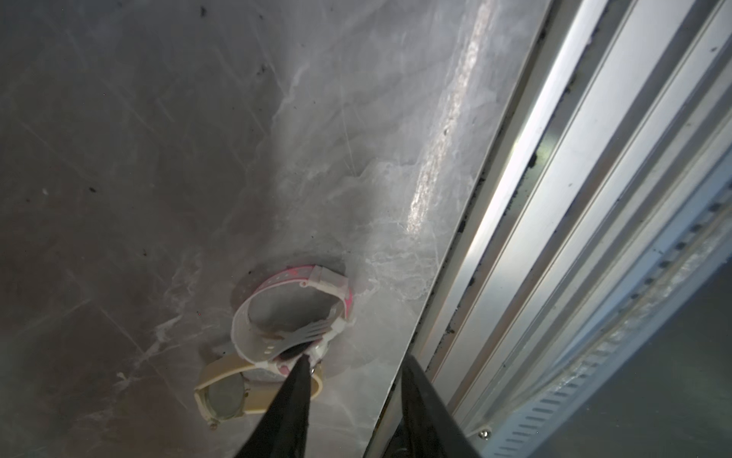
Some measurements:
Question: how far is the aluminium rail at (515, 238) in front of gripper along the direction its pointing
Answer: 5.5 cm

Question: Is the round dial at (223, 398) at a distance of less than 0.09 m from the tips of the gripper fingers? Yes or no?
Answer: No

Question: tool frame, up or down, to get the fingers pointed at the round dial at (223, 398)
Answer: Down

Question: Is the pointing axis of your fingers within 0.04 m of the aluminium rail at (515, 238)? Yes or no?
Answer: No

